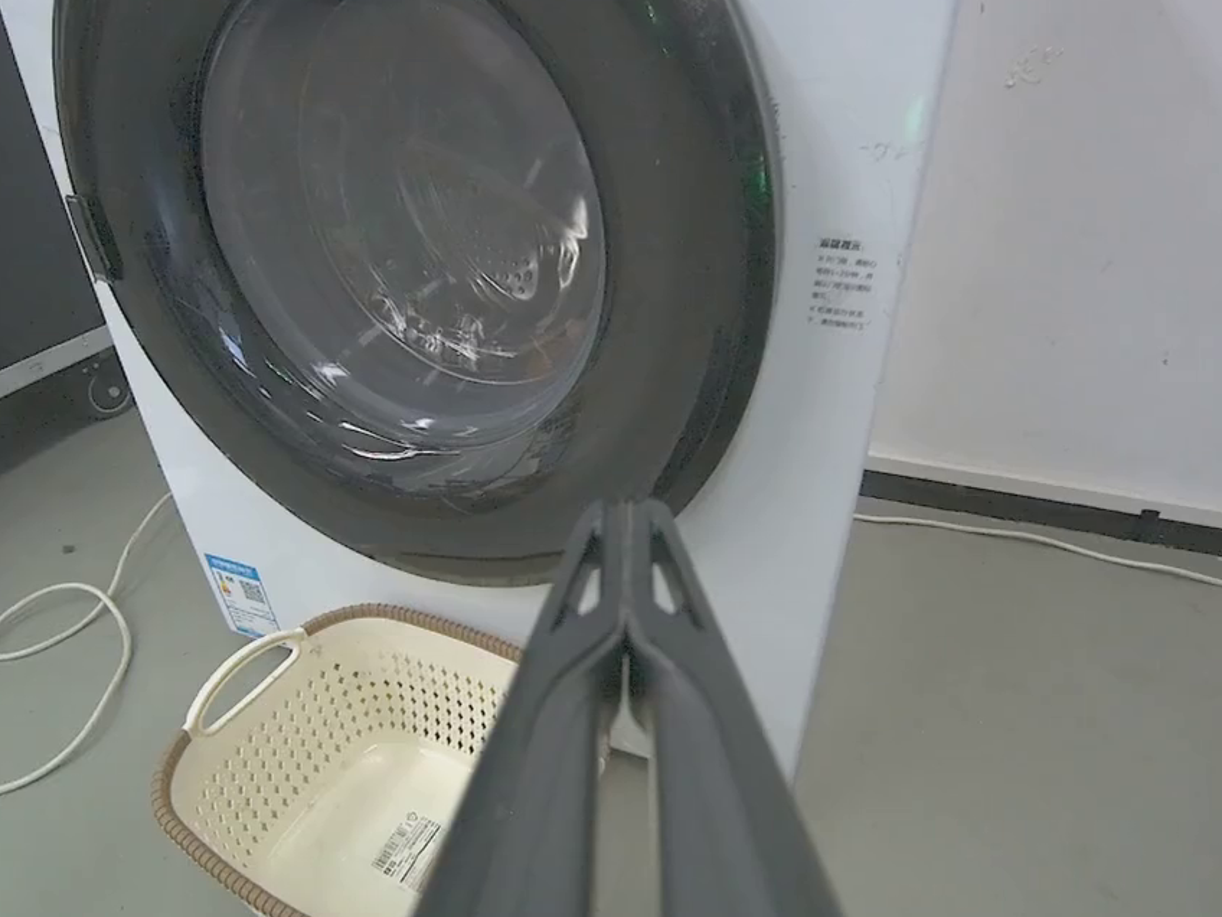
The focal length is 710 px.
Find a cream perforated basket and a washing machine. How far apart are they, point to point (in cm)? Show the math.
Cream perforated basket: at (307, 786), depth ~ 63.2 cm
Washing machine: at (493, 202), depth ~ 44.7 cm
Gap in the image plane ~ 49.6 cm
Depth gap = 63.2 - 44.7 = 18.5 cm
Straight-line distance = sqrt(gap in the image plane**2 + depth gap**2) = sqrt(49.6**2 + 18.5**2) = 52.9 cm
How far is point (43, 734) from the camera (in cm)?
70.5
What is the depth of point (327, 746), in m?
0.649
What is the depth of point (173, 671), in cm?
77.4
